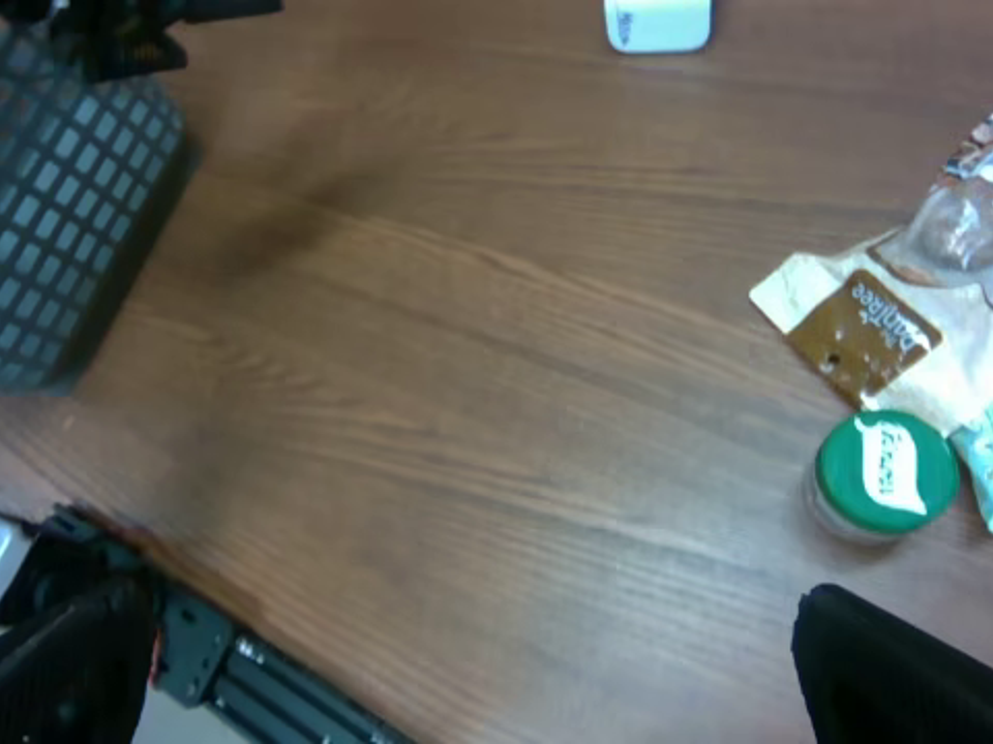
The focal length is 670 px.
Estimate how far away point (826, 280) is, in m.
0.460
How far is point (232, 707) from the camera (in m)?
0.500
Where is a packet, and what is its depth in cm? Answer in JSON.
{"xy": [923, 313], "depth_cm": 42.1}
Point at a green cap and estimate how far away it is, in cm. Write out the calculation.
Pixel: (886, 463)
Opposite edges: (887, 412), (887, 532)
Size in pixels = 532 - 412 = 120 px
Physical size ≈ 6.4 cm
Depth = focal length × physical size / size in pixels = 670 × 6.4 / 120 = 35.7 cm
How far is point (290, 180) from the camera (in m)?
0.700
